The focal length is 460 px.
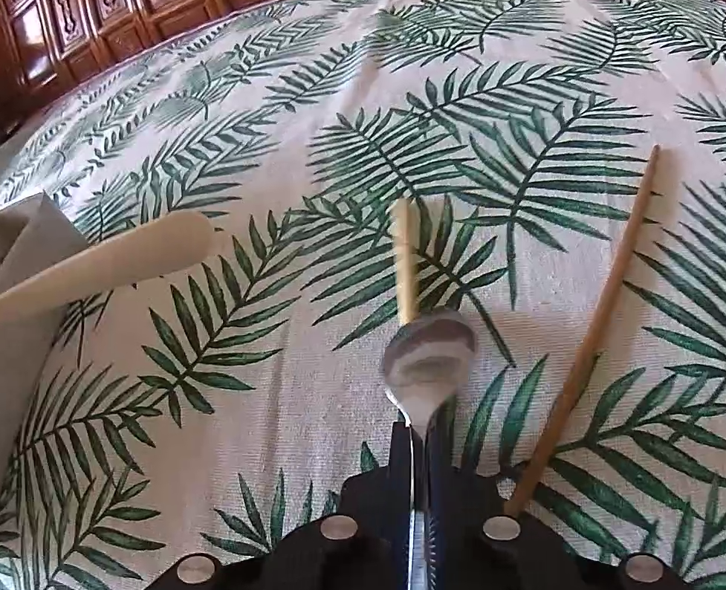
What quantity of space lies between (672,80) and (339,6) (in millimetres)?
357

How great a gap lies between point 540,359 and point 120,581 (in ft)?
0.564

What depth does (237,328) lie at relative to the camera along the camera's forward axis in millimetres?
181

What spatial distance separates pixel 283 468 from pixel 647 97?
0.258 metres

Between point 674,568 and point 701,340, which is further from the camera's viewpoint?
point 701,340

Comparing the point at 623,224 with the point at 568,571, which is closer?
the point at 568,571

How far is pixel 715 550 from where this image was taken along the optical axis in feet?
0.272

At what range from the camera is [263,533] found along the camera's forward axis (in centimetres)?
12.8

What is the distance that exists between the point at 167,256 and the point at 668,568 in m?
0.122

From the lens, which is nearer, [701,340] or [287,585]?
[287,585]

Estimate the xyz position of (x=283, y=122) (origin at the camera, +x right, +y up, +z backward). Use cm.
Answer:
(-5.3, 11.1, -27.8)

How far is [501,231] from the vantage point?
0.173m

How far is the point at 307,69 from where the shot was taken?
0.326 m

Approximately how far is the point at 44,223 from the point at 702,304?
1.043 feet

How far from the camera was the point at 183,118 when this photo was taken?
1.126 ft

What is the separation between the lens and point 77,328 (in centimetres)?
22.0

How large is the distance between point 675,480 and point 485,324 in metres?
0.081

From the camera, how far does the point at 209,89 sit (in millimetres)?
370

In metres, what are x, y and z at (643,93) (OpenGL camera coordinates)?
(0.156, 0.120, -0.208)

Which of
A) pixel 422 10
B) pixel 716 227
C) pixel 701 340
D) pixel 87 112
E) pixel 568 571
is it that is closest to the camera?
pixel 568 571

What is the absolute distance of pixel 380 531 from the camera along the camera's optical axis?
0.265 feet

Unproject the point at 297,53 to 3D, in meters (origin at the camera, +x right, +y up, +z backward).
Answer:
(-0.062, 0.210, -0.359)

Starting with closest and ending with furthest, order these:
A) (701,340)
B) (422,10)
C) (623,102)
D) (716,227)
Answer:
(701,340) → (716,227) → (623,102) → (422,10)
